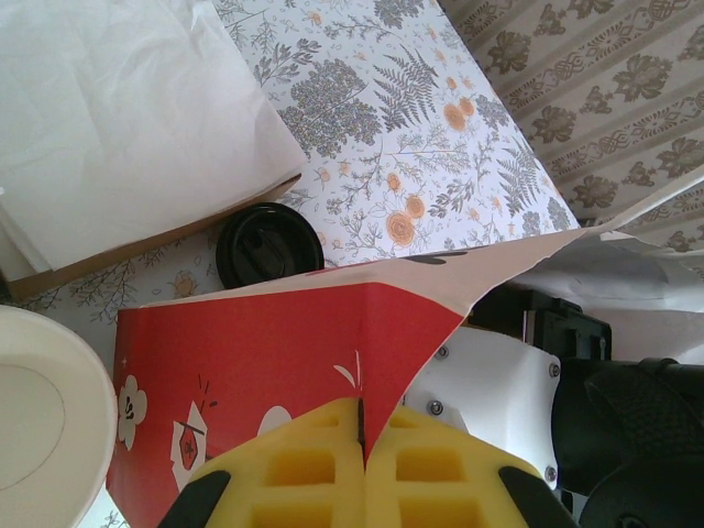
The scene depth at the red paper bag at x=274, y=340 is 122 millimetres.
Comparing how far pixel x=150, y=146 and pixel x=496, y=439 are from the camera, the nearer is pixel x=496, y=439.
Pixel x=185, y=50 appears at a camera distance of 327 millimetres.
